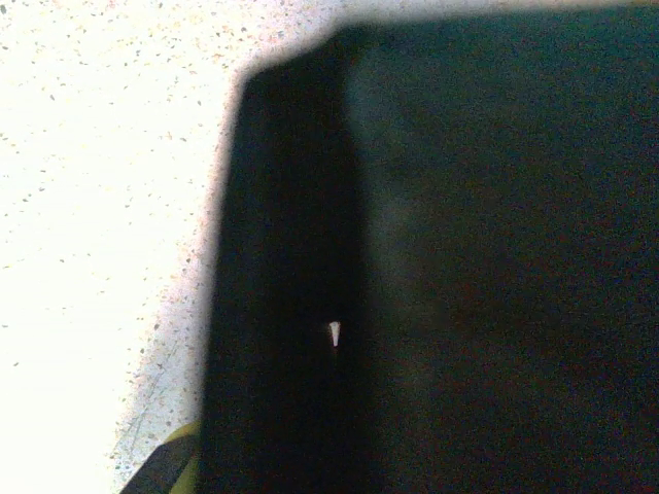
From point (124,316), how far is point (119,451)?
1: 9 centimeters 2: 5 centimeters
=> 1
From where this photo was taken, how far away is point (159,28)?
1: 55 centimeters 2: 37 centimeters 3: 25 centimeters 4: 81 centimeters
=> 3
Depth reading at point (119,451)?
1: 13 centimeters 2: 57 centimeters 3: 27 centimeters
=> 3
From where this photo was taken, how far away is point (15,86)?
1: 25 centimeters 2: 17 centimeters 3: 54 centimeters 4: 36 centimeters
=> 1
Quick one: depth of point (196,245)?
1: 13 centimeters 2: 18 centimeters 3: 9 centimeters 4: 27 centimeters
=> 4
